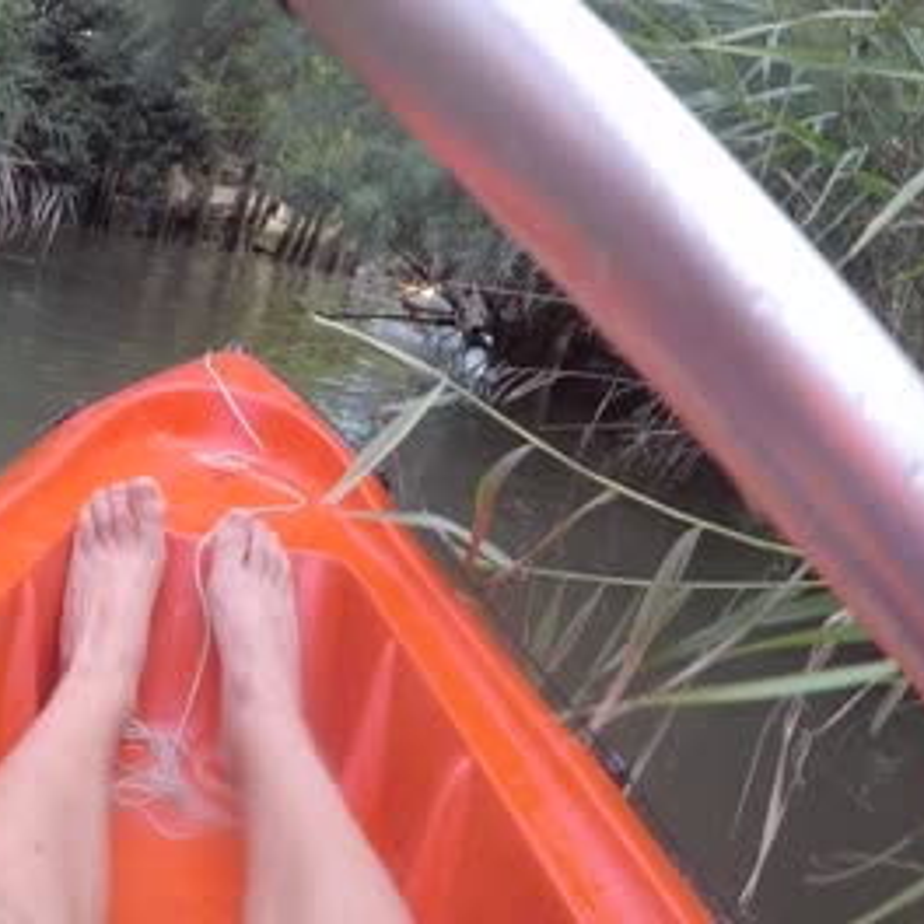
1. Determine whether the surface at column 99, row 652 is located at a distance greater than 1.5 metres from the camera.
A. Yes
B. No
A.
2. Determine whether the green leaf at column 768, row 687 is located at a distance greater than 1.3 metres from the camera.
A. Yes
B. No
A.
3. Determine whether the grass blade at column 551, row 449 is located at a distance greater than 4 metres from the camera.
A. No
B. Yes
A.
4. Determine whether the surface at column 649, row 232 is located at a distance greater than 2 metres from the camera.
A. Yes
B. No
B.
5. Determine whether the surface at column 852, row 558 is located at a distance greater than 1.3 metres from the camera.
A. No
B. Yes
A.
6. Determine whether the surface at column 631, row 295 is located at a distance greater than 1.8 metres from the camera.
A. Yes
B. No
B.
